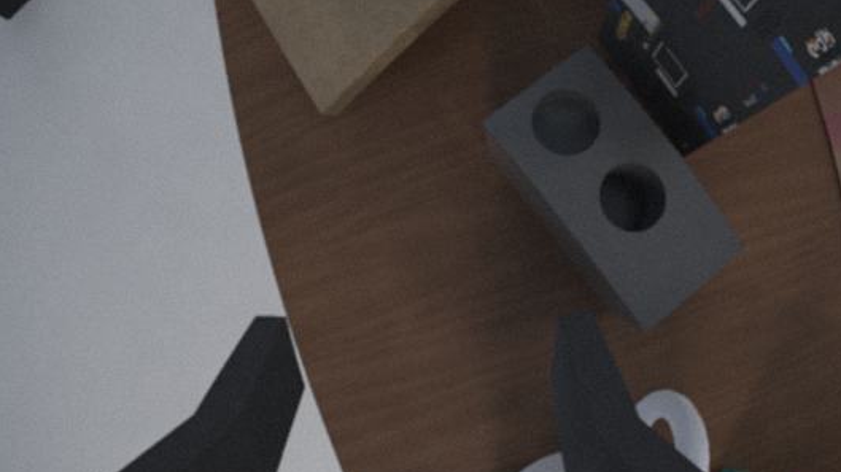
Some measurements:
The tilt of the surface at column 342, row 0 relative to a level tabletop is 22 deg.
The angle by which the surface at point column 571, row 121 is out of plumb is 90 deg.
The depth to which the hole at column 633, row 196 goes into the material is 0.026 meters.
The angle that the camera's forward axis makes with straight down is 11 deg.
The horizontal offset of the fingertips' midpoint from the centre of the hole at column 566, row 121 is 0.075 meters.
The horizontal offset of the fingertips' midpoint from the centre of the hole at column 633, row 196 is 0.071 meters.
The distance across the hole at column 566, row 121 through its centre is 0.023 meters.
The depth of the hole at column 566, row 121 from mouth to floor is 0.010 meters.
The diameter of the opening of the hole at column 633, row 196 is 0.023 meters.
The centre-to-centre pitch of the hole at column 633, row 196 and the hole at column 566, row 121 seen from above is 0.033 meters.
